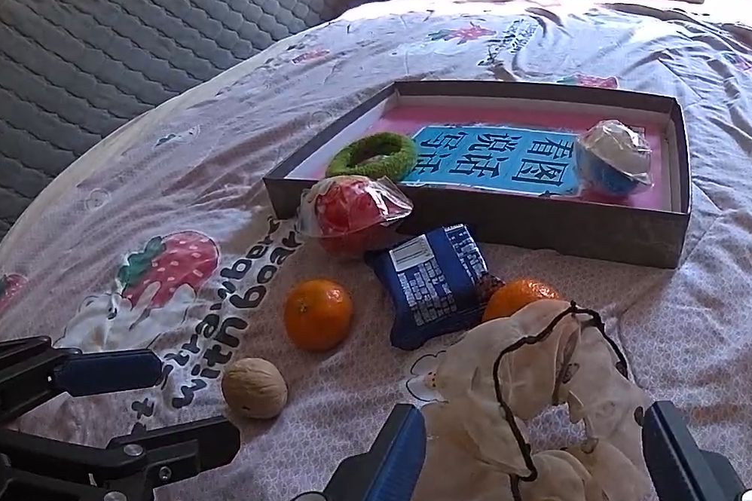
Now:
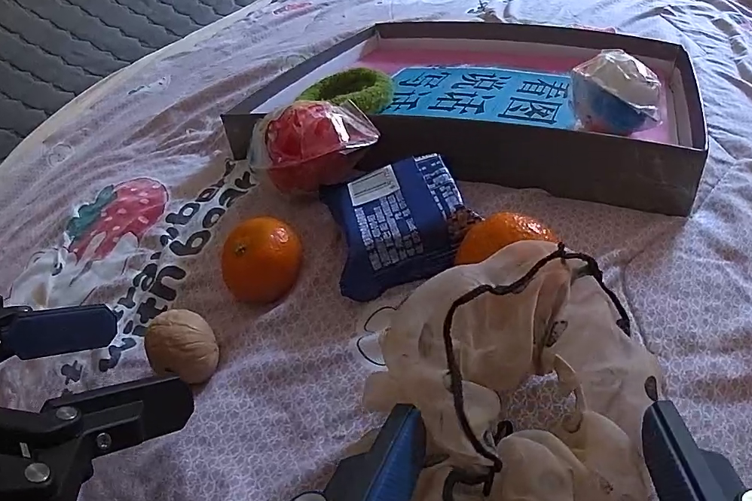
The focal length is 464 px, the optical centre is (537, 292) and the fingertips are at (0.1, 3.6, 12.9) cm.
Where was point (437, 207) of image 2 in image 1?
[466, 274]
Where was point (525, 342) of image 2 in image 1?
[548, 379]
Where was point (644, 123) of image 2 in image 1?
[637, 187]
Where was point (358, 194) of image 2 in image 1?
[399, 261]
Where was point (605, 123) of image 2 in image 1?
[604, 189]
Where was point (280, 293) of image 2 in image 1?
[336, 343]
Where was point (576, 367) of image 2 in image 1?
[584, 400]
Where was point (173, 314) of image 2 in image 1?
[249, 362]
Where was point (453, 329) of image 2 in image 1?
[499, 371]
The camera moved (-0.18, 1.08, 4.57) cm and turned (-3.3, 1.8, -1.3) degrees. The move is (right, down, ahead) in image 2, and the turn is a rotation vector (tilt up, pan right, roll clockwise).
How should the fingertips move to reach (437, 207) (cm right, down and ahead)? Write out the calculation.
Match in image 1: (466, 274)
Lens distortion: small
Corrected for the turn = (466, 274) rotated by (3.3, -1.8, 1.3) degrees = (451, 245)
Disparity in y = 245 - 207 = 38 px
Pixels from centre = 245 - 292 = -47 px
Depth = (focal length * move down - pixels from centre * move ahead) / disparity = (464 * 1.08 - (-47) * 4.57) / 38 = (501.12 - (-214.79)) / 38 = 715.91 / 38 = 18.8 cm
Right of the camera ~ -4.2 cm
Down from the camera ~ -3.5 cm
From the fingertips = (right, down, depth) - fingertips = (-4.2, -3.5, 18.8) - (0.1, 3.6, 12.9) = (-4.3, -7.1, 5.9) cm
Would the fingertips close on that exact spot? no
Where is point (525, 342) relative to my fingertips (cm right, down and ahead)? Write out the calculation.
Match in image 1: (548, 379)
Lens distortion: too large to triangulate
Depth ~ 12.6 cm
Right of the camera = (x - centre x) * depth / focal length = (525 - 537) * 12.6 / 464 = -0.3 cm
Down from the camera = (y - centre y) * depth / focal length = (342 - 292) * 12.6 / 464 = 1.4 cm
From the fingertips = (right, down, depth) - fingertips = (-0.3, 1.4, 12.6) - (0.1, 3.6, 12.9) = (-0.4, -2.2, -0.3) cm
Would the fingertips close on that exact spot? no
